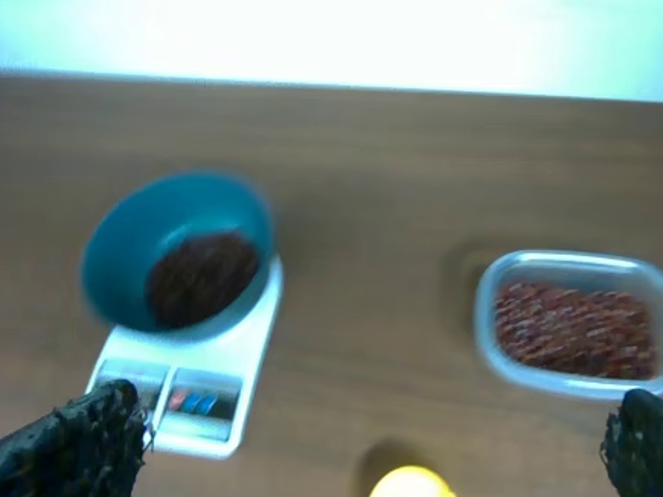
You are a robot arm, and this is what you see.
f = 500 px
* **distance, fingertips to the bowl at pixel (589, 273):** 39 cm
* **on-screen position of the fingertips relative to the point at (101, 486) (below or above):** above
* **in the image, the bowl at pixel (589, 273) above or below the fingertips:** above
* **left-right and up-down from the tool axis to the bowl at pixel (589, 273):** right 18 cm, down 15 cm
